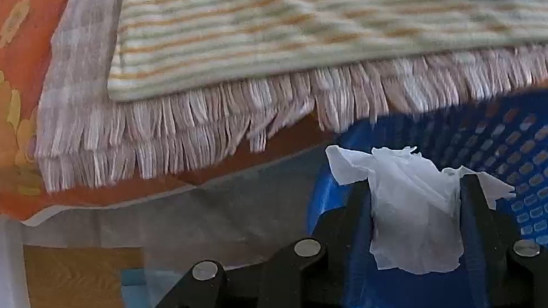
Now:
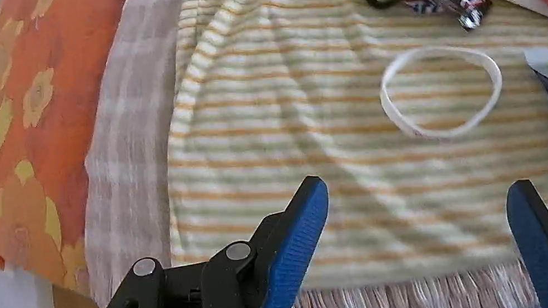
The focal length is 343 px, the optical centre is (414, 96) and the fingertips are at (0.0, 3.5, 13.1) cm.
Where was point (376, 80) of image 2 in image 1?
out of view
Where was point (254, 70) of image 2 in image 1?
out of view
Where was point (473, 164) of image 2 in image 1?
out of view
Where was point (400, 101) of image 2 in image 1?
out of view
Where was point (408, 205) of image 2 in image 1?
[314, 7]
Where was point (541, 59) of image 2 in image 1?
out of view
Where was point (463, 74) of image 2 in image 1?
out of view
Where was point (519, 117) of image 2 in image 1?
out of view
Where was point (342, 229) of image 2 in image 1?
[256, 31]
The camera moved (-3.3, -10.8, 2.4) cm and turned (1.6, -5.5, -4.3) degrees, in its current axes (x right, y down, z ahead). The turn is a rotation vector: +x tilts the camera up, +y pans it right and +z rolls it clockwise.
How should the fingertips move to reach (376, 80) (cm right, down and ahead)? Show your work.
Same point in image 1: out of view, so can't triangulate
Estimated depth ≈ 20.3 cm
Right of the camera = (x − centre x) × depth / focal length = (376 − 414) × 20.3 / 343 = -2.2 cm
Down from the camera = (y − centre y) × depth / focal length = (80 − 96) × 20.3 / 343 = -0.9 cm
Offset = (right, down, depth) − fingertips = (-2.2, -0.9, 20.3) − (0.0, 3.5, 13.1) = (-2.2, -4.4, 7.2) cm
Is that point where the fingertips would close? no
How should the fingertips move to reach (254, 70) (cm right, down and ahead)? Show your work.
Same point in image 1: out of view, so can't triangulate
Estimated depth ≈ 19.5 cm
Right of the camera ≈ -9.9 cm
Down from the camera ≈ -1.6 cm
Offset = (right, down, depth) − fingertips = (-9.9, -1.6, 19.5) − (0.0, 3.5, 13.1) = (-9.9, -5.1, 6.4) cm
Is that point where the fingertips would close? no
